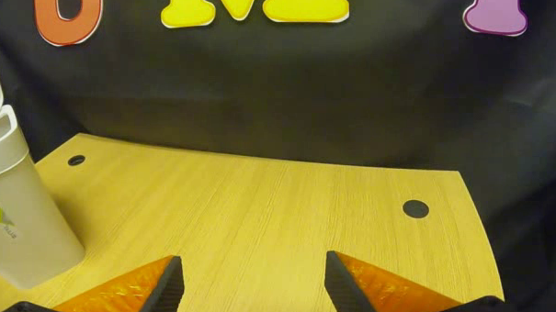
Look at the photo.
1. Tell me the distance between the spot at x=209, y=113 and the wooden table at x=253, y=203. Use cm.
approx 24.7 cm
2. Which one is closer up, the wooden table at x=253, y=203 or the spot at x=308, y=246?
The spot at x=308, y=246 is in front.
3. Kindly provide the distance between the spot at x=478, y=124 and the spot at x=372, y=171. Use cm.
Around 28.0 cm.
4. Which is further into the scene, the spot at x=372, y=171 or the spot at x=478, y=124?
The more distant is the spot at x=372, y=171.
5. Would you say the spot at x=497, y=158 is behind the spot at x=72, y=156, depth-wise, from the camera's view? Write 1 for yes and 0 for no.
0
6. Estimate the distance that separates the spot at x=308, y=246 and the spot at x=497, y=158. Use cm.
Straight line: 51.0 cm.
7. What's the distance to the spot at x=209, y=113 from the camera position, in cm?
64.2 cm.
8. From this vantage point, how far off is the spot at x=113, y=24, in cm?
The camera is 52.1 cm from the spot at x=113, y=24.
